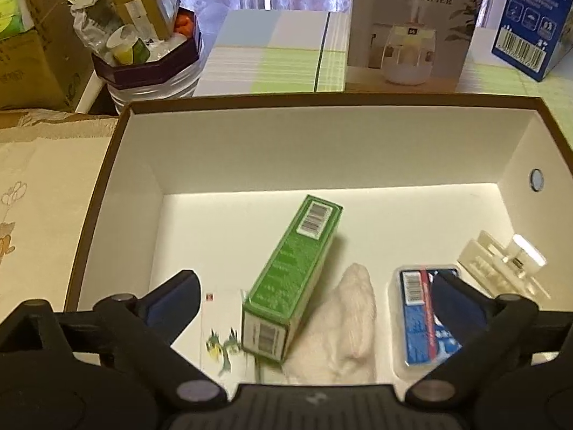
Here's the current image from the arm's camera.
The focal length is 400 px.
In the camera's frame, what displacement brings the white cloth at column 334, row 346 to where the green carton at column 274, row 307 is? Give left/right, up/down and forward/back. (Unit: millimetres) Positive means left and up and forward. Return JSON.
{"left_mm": 34, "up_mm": 26, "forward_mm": -5}

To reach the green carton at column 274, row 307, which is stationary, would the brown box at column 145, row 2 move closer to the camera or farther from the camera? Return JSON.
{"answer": "closer"}

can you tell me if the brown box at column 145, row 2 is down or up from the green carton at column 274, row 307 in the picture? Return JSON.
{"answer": "up"}

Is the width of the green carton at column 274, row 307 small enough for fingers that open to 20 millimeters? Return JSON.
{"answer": false}

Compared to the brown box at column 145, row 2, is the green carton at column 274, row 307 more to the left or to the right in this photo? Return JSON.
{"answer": "right"}

